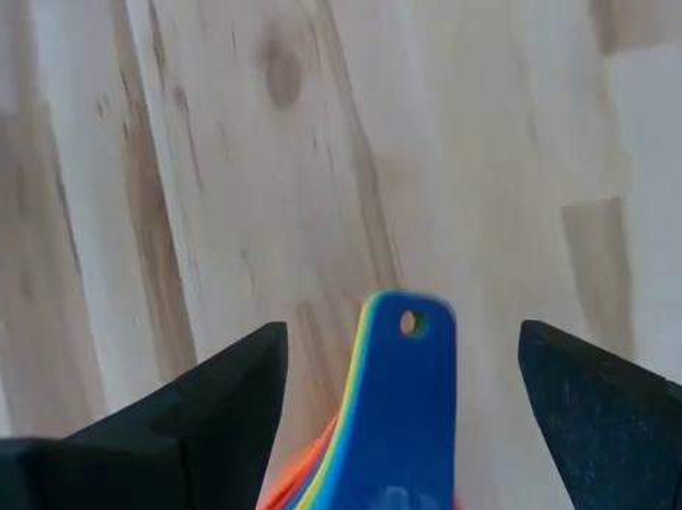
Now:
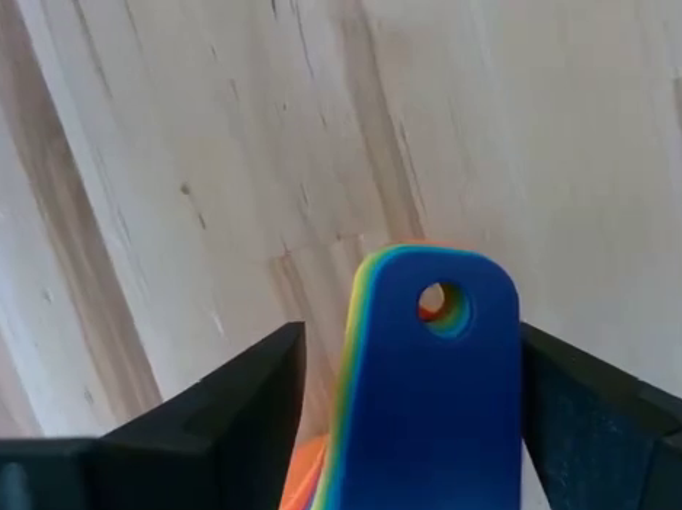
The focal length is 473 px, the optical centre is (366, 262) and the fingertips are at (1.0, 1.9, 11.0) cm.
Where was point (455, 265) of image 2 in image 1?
[424, 305]
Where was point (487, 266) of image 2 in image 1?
[441, 306]
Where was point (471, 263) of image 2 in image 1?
[433, 304]
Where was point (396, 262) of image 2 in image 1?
[391, 301]
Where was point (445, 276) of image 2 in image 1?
[414, 309]
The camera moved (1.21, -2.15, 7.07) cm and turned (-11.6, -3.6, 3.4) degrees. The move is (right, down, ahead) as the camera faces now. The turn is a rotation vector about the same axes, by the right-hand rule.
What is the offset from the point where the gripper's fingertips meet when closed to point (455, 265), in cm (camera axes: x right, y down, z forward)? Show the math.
In image 1: (424, 305)
Lens distortion: small
Without the rotation = (424, 305) rotated by (11.6, 3.6, -3.4) degrees = (454, 204)
Disparity in y = 204 - 265 = -61 px
Pixels from centre = 204 - 262 = -58 px
Depth = (focal length * move down - pixels from centre * move ahead) / disparity = (473 * (-2.15) - (-58) * 7.07) / (-61) = (-1016.95 - (-410.06)) / (-61) = -606.89 / (-61) = 9.9 cm
Right of the camera = (x - centre x) * depth / focal length = (455 - 366) * 9.9 / 473 = 1.9 cm
Down from the camera = (y - centre y) * depth / focal length = (265 - 262) * 9.9 / 473 = 0.1 cm
Offset = (right, down, depth) - fingertips = (1.9, 0.1, 9.9) - (1.0, 1.9, 11.0) = (0.9, -1.8, -1.1) cm
Would the fingertips close on that exact spot? no
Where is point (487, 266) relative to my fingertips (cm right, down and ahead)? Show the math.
In image 1: (441, 306)
Lens distortion: small
Without the rotation = (441, 306) rotated by (11.6, 3.6, -3.4) degrees = (472, 204)
Disparity in y = 204 - 266 = -62 px
Pixels from centre = 204 - 262 = -58 px
Depth = (focal length * move down - pixels from centre * move ahead) / disparity = (473 * (-2.15) - (-58) * 7.07) / (-62) = (-1016.95 - (-410.06)) / (-62) = -606.89 / (-62) = 9.8 cm
Right of the camera = (x - centre x) * depth / focal length = (487 - 366) * 9.8 / 473 = 2.5 cm
Down from the camera = (y - centre y) * depth / focal length = (266 - 262) * 9.8 / 473 = 0.1 cm
Offset = (right, down, depth) - fingertips = (2.5, 0.1, 9.8) - (1.0, 1.9, 11.0) = (1.5, -1.8, -1.2) cm
Would the fingertips close on that exact spot? no
